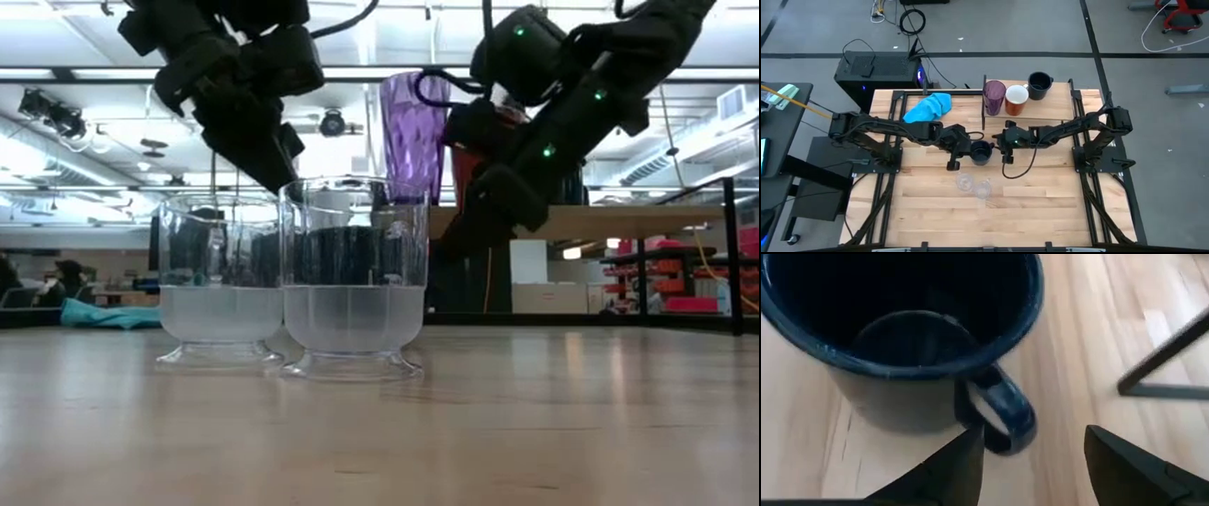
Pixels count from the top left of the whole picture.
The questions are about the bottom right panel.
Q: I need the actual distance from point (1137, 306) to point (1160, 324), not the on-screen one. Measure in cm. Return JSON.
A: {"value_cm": 2.5}
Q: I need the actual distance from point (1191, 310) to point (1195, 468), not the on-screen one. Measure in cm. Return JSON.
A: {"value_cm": 15.2}
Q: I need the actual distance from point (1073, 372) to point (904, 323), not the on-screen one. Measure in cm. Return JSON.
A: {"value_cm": 11.8}
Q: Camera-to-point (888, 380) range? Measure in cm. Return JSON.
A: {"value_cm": 9.6}
